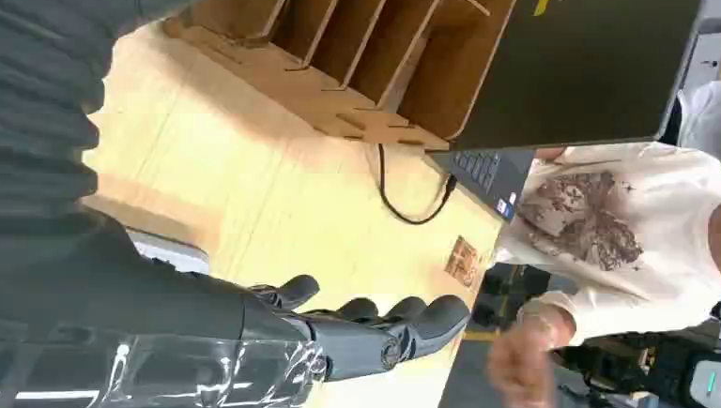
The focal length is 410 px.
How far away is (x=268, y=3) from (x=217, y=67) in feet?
0.27

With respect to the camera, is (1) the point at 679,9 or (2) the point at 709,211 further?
(2) the point at 709,211

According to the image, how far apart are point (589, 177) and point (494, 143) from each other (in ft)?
2.02

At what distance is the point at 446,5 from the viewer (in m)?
0.29

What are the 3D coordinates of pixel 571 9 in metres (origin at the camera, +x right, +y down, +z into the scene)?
(0.180, -0.166, 0.342)

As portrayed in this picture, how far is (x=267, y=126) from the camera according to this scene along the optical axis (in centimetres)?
33.1

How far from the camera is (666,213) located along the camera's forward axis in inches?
29.13

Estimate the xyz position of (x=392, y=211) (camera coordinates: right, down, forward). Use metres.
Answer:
(0.036, 0.008, 0.451)

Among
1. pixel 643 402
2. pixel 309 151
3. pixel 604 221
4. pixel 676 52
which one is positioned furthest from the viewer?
pixel 643 402

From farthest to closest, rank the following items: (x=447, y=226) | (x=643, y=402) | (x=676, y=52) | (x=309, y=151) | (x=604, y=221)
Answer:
(x=643, y=402) > (x=604, y=221) > (x=447, y=226) > (x=309, y=151) > (x=676, y=52)

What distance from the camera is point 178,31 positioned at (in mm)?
257

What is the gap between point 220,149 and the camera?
30.8 centimetres

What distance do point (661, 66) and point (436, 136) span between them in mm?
147

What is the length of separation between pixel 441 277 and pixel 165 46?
16.85 inches

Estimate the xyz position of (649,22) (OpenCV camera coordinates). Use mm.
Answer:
(196, -123, 271)

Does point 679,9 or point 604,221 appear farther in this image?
point 604,221

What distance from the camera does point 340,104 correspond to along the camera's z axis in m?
0.27

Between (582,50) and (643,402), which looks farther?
(643,402)

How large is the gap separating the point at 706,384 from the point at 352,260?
1737mm

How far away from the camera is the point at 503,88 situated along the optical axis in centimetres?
37.9

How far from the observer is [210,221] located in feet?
1.02

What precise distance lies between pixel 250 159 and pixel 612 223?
0.75 meters

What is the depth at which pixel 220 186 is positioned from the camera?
0.31m
